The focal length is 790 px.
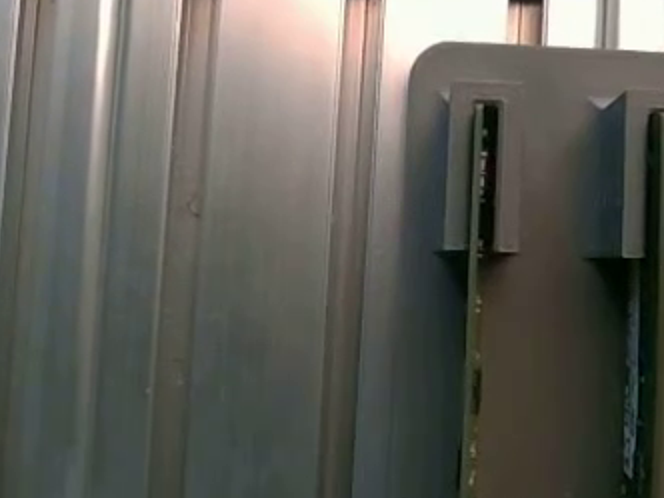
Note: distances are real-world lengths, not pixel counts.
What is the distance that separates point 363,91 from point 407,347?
0.063 metres

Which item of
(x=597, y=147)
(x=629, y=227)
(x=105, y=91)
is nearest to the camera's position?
(x=629, y=227)

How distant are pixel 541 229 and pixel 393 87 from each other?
0.161 feet

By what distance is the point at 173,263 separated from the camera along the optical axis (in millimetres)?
195

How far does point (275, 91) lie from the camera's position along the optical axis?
0.193 m

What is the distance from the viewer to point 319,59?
7.56 inches

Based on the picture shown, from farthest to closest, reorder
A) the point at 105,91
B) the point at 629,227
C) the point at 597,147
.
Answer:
the point at 105,91 → the point at 597,147 → the point at 629,227

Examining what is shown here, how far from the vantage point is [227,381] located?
0.630 ft

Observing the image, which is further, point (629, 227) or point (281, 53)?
point (281, 53)

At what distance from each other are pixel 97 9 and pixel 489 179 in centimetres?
10.7

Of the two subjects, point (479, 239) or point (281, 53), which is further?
point (281, 53)

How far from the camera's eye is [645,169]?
156 millimetres

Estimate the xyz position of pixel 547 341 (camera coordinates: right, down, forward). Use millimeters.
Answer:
(49, 21, 177)

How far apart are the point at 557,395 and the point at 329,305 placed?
57 mm

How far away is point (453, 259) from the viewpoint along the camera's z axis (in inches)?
7.18

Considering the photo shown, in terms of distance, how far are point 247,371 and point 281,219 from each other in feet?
0.121

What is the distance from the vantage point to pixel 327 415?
0.189 metres

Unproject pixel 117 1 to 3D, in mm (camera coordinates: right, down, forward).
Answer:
(-52, -61, 198)

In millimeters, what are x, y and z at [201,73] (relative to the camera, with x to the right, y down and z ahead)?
(-32, -43, 198)

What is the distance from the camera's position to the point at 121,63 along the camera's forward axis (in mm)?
198

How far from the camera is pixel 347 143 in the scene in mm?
192

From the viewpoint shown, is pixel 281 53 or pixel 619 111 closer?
pixel 619 111

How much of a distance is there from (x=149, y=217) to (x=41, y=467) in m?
0.064
